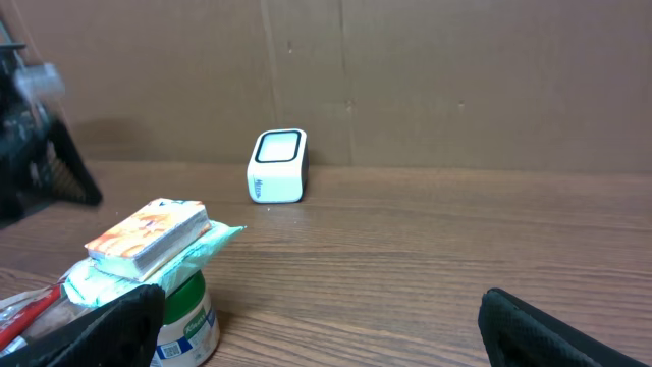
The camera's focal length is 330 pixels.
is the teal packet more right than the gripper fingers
no
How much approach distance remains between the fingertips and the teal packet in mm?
approx. 108 mm
